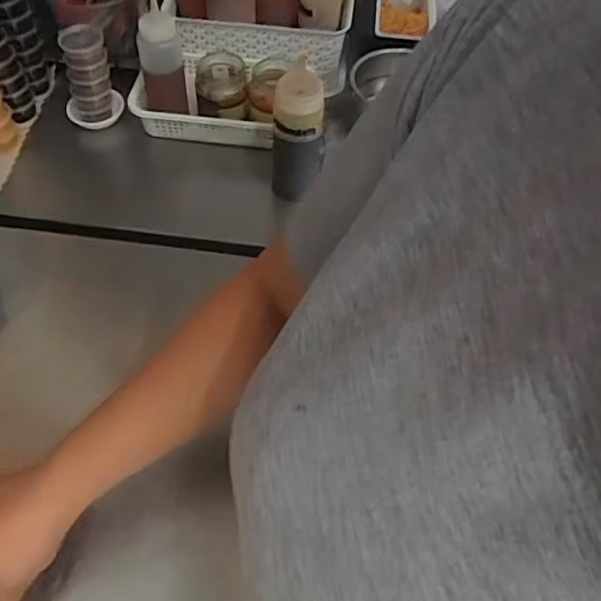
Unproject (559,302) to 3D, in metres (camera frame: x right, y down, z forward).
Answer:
(0.078, 0.000, 0.182)

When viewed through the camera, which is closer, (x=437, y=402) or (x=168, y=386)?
(x=437, y=402)

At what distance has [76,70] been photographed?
0.65 m

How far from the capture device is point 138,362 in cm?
70.1

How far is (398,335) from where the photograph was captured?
222mm

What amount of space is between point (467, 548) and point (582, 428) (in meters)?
0.05

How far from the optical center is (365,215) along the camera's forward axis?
24.8cm

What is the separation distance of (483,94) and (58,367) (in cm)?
63.7

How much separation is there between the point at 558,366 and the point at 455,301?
0.04 metres

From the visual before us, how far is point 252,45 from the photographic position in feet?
2.40

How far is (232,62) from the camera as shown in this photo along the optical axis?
27.91 inches

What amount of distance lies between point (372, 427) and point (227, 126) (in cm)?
54.7

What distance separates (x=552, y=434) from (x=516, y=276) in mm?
50

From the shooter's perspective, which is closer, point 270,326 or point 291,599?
point 291,599

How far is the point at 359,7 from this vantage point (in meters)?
0.72

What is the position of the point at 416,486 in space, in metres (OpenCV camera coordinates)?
(0.038, 0.062, 0.205)

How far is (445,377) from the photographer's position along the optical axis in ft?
0.68

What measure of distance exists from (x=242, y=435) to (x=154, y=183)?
0.59m

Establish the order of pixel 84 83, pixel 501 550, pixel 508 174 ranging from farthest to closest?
pixel 84 83
pixel 508 174
pixel 501 550

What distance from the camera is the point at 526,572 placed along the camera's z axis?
0.18 meters

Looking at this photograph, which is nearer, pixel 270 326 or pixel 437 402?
pixel 437 402

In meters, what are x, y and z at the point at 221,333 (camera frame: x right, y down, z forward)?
(-0.054, 0.022, 0.397)

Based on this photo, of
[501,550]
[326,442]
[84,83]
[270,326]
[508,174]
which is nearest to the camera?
[501,550]
